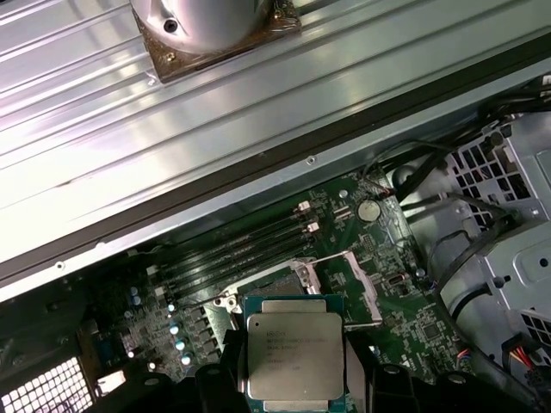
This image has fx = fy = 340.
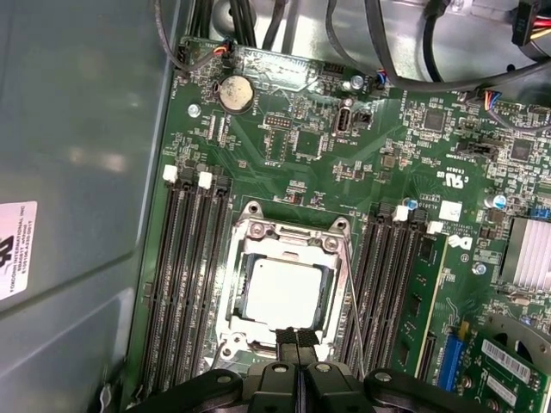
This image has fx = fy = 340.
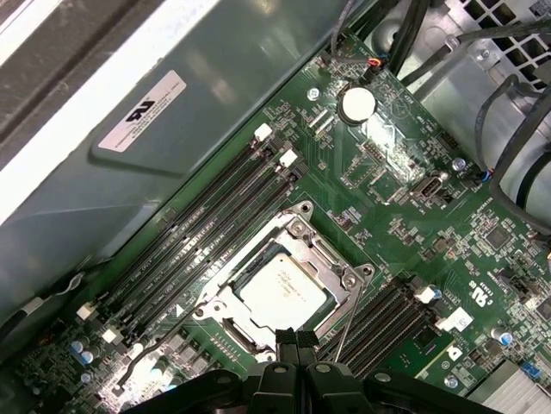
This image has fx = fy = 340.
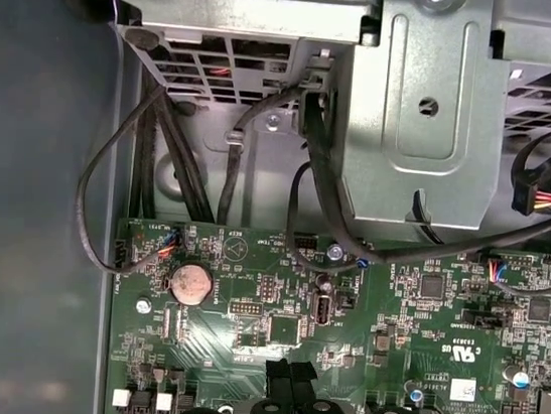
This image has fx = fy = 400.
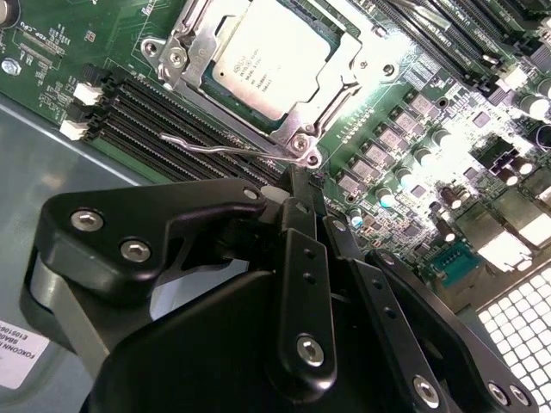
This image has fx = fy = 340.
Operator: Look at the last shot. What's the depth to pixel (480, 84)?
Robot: 145 mm
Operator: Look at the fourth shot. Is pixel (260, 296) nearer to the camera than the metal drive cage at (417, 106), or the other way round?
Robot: the metal drive cage at (417, 106)
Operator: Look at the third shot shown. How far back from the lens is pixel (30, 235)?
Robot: 109 mm
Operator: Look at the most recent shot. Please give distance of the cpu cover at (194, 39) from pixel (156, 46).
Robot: 20 mm
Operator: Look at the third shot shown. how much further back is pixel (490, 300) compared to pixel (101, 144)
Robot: 123 mm
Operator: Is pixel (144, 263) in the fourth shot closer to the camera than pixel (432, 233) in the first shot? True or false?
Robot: true
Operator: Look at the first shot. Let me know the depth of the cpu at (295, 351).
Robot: 151 mm
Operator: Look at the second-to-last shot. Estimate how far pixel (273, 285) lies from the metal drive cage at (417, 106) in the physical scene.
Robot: 115 mm
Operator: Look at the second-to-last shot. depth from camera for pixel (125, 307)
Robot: 198 mm
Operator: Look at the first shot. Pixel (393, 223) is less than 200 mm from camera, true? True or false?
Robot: false
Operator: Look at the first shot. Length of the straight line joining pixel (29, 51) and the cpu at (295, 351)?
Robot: 405 mm
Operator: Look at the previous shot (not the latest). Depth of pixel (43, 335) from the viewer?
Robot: 139 mm
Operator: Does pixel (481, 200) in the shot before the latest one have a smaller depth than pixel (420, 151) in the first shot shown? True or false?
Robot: true
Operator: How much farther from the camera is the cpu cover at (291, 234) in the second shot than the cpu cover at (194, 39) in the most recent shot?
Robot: 60 mm
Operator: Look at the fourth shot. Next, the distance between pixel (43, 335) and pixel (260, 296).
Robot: 98 mm
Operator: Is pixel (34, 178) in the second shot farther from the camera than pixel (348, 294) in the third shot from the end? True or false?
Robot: false
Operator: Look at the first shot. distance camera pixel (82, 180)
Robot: 339 mm
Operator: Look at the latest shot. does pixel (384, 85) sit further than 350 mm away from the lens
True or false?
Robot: false
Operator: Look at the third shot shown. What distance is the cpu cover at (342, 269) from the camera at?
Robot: 212 mm
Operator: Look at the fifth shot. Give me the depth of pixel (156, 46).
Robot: 154 mm
